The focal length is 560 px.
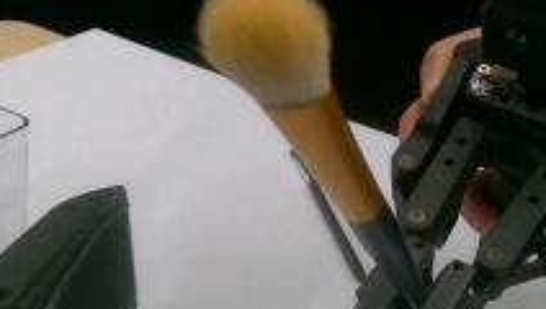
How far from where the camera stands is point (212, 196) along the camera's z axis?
377mm

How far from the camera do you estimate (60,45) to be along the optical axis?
52.9 centimetres

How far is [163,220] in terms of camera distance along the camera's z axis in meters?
0.343

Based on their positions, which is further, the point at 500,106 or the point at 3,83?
the point at 3,83

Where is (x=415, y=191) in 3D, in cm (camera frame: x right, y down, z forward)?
(4.6, 1.2, 17.8)

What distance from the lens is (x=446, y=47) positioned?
0.224m

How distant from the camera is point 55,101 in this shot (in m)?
0.435

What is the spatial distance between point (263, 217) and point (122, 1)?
90.0cm

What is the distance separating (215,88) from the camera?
530 mm

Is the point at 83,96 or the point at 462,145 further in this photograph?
the point at 83,96

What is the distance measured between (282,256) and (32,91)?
24.6 cm

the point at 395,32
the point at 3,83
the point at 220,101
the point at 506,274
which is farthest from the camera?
the point at 395,32

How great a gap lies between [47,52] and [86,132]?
0.144 meters

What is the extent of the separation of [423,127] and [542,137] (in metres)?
0.038

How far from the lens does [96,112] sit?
0.438 meters

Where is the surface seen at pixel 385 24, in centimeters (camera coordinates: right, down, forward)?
(18.4, -21.3, 92.3)

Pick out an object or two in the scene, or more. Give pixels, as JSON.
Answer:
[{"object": "makeup brush", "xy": [310, 106]}]

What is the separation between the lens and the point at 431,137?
188 mm
